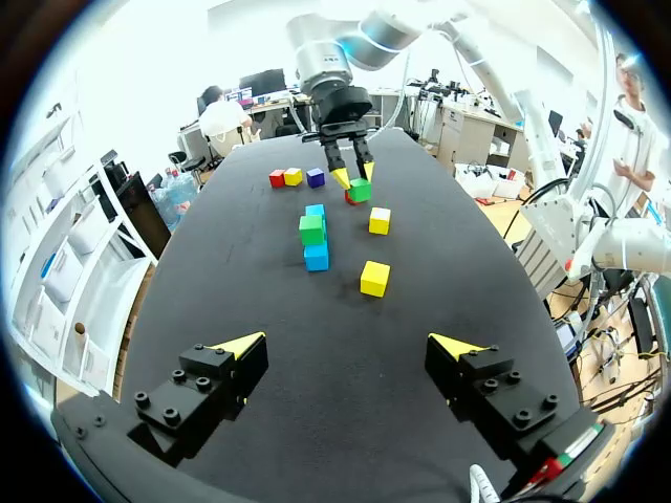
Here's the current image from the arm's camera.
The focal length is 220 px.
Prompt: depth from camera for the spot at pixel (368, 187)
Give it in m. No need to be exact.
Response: 0.35 m

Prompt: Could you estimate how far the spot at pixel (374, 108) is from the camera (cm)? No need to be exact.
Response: 241 cm

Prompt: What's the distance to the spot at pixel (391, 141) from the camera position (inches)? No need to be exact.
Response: 26 in

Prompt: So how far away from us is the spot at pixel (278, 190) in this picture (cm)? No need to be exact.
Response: 47 cm

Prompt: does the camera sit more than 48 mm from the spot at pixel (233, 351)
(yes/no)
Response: Yes

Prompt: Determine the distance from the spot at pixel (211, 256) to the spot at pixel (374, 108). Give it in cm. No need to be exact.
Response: 290 cm

